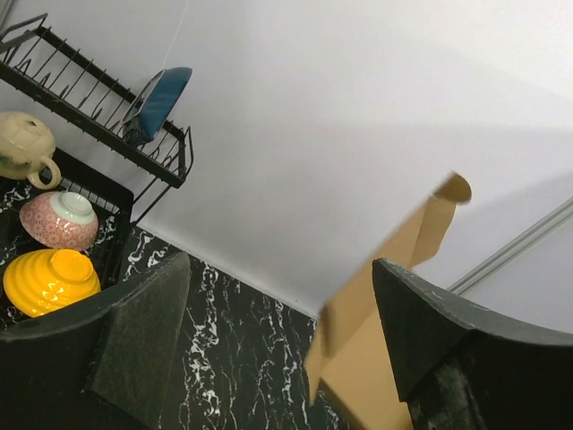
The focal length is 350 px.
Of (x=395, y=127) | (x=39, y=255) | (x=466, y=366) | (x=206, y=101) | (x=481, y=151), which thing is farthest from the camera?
(x=481, y=151)

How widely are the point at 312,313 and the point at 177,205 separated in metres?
0.488

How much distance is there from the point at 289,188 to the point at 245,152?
0.424 feet

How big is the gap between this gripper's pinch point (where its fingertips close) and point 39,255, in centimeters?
46.7

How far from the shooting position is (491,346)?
0.063 m

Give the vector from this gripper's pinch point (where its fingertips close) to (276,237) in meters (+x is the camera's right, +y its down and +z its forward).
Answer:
(-0.026, 0.028, 0.701)

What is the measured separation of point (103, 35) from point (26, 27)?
0.107 m

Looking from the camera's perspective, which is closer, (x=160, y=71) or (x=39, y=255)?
(x=39, y=255)

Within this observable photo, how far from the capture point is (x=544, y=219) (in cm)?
92.2

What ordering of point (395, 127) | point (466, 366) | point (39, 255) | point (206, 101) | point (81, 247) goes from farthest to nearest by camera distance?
1. point (395, 127)
2. point (206, 101)
3. point (81, 247)
4. point (39, 255)
5. point (466, 366)

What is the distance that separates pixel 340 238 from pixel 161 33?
1.912 ft

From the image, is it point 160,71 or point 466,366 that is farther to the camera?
point 160,71

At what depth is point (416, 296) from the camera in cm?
9.9

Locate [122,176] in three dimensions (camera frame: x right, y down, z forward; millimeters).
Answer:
(-338, -86, 709)

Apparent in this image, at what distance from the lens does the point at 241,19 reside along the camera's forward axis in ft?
1.899

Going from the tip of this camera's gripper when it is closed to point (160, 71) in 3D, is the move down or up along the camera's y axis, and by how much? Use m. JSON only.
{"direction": "up", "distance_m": 0.260}

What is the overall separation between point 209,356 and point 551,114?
87.8 cm

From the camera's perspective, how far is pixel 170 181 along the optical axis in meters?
0.506

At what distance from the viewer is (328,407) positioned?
0.760 m

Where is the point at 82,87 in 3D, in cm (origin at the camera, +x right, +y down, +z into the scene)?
(-35.2, -22.5, 59.3)

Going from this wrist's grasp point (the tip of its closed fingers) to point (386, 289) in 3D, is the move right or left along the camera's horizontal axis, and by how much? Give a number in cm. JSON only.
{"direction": "right", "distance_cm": 3.8}

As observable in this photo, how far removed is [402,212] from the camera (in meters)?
0.861

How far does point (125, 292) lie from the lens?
9.7 cm

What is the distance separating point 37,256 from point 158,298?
1.536ft

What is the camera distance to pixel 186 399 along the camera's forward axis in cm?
54.1

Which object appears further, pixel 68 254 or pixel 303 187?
pixel 303 187

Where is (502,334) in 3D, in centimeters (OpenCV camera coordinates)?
(4.1, 2.2, 6.7)
